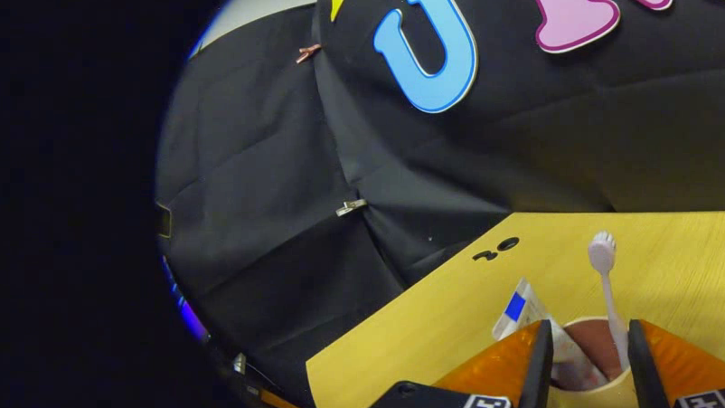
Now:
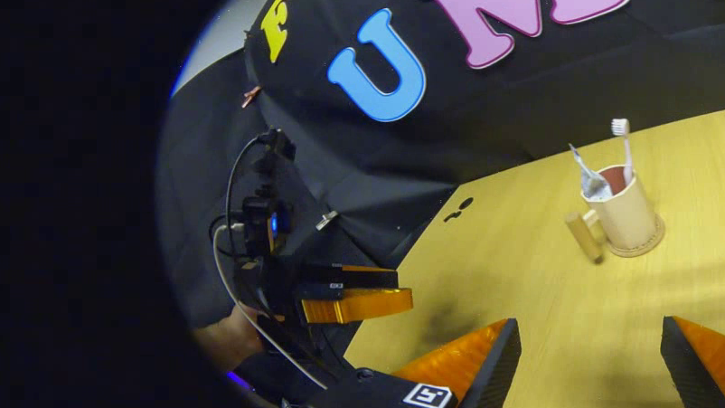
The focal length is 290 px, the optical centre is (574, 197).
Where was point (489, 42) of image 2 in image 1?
[577, 11]
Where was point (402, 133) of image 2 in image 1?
[450, 132]
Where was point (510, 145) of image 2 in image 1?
[586, 184]
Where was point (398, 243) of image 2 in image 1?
[424, 256]
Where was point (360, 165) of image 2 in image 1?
[399, 157]
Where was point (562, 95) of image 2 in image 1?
[689, 124]
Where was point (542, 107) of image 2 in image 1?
[650, 137]
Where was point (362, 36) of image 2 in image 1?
out of view
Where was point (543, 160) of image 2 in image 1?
[629, 217]
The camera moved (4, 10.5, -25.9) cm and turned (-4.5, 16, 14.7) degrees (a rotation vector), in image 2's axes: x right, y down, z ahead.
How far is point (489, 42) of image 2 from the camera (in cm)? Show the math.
Same point in image 1: (577, 11)
Lens distortion: too large to triangulate
Depth by eye ≈ 50.8 cm
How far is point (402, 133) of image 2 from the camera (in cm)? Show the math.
Same point in image 1: (450, 132)
Lens distortion: too large to triangulate
Depth by eye ≈ 71.8 cm
